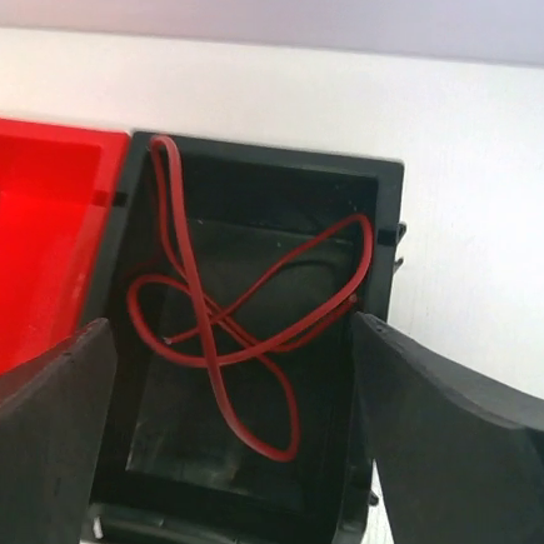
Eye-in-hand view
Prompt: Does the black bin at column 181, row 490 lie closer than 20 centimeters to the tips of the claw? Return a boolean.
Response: true

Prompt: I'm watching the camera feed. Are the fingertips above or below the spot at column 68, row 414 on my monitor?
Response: above

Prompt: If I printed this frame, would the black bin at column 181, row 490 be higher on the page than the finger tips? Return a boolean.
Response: false

